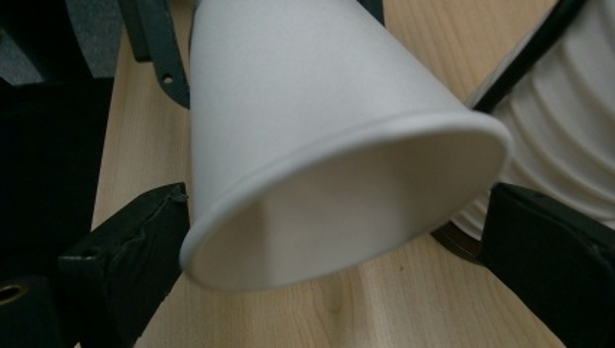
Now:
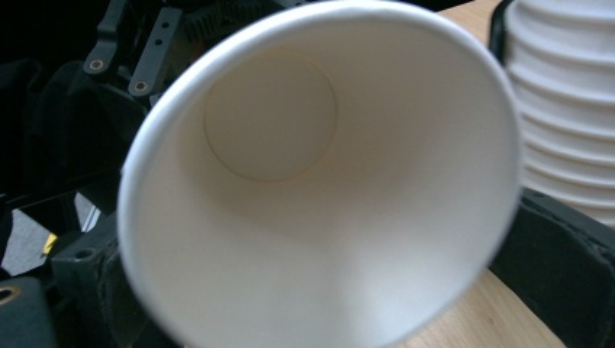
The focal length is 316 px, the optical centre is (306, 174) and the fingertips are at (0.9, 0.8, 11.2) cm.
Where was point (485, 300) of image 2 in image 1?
[403, 249]
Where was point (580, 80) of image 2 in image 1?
out of view
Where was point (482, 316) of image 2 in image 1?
[395, 263]
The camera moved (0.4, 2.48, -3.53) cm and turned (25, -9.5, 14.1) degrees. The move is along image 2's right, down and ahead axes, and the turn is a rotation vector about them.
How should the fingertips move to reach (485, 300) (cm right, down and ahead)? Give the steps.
Match in image 1: (403, 249)
Lens distortion: small
Corrected for the turn = (403, 249) rotated by (-25, 9.5, -14.1) degrees = (536, 392)
Disparity in y = 392 - 300 = 92 px
Pixels from centre = 392 - 174 = 218 px
Depth = (focal length · move down - pixels from centre · move ahead) / disparity = (316 · 2.48 - 218 · (-3.53)) / 92 = (783.68 - (-769.54)) / 92 = 1553.22 / 92 = 16.9 cm
Right of the camera = (x - centre x) · depth / focal length = (485 - 306) · 16.9 / 316 = 9.6 cm
Down from the camera = (y - centre y) · depth / focal length = (300 - 174) · 16.9 / 316 = 6.7 cm
Offset = (right, down, depth) - fingertips = (9.6, 6.7, 16.9) - (0.9, 0.8, 11.2) = (8.7, 5.9, 5.7) cm
Between the fingers? no
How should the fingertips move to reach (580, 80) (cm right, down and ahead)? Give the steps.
Match in image 1: out of view, so can't triangulate
Depth ≈ 10.5 cm
Right of the camera = (x - centre x) · depth / focal length = (580 - 306) · 10.5 / 316 = 9.1 cm
Down from the camera = (y - centre y) · depth / focal length = (80 - 174) · 10.5 / 316 = -3.1 cm
Offset = (right, down, depth) - fingertips = (9.1, -3.1, 10.5) - (0.9, 0.8, 11.2) = (8.2, -3.9, -0.7) cm
Between the fingers? no
